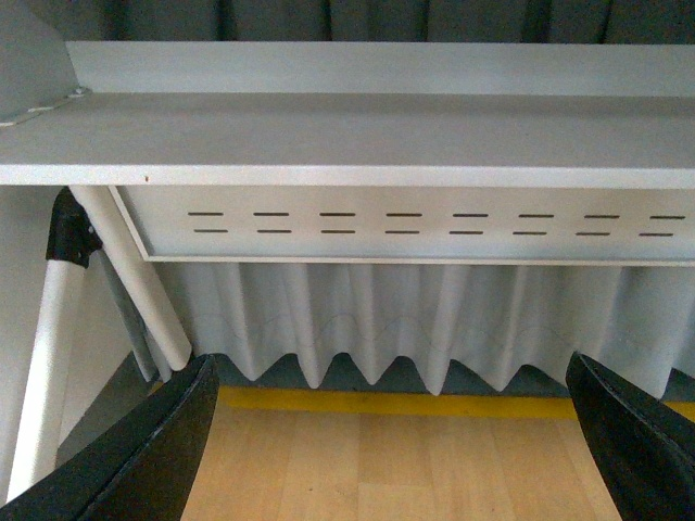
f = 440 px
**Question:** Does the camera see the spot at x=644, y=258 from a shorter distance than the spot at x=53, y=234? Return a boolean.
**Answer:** False

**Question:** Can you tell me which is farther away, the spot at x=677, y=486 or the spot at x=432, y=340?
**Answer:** spot at x=432, y=340

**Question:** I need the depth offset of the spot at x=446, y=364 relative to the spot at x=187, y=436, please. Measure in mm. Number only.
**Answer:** 635

